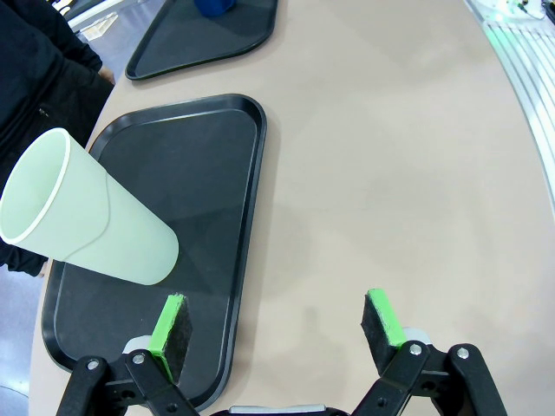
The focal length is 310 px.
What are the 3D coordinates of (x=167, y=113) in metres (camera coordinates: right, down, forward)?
(-0.144, -0.132, 0.382)

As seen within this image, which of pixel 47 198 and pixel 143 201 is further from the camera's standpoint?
pixel 143 201

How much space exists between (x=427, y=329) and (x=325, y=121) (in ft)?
0.73

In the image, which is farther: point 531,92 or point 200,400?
point 531,92

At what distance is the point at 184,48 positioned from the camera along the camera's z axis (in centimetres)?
44.7

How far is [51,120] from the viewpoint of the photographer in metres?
0.42

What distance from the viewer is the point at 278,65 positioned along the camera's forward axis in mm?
373

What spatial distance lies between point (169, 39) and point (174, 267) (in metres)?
0.41

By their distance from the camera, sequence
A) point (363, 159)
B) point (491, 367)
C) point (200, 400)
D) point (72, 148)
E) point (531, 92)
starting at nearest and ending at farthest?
point (72, 148) → point (491, 367) → point (200, 400) → point (363, 159) → point (531, 92)

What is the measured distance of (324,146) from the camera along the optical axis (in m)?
0.30

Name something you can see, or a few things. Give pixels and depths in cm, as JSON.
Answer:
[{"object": "bench", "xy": [408, 173], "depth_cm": 27.1}, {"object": "tumbler", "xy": [82, 212], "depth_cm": 17.4}]

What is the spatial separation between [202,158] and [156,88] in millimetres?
182

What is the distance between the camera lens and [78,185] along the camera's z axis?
0.547ft

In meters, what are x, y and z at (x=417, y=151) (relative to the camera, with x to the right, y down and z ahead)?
(0.134, -0.060, 0.278)

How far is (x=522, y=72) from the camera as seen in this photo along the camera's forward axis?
1.480ft

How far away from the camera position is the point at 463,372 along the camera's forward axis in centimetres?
7.5

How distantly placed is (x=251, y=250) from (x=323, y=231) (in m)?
0.07

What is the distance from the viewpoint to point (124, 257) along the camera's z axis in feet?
0.75
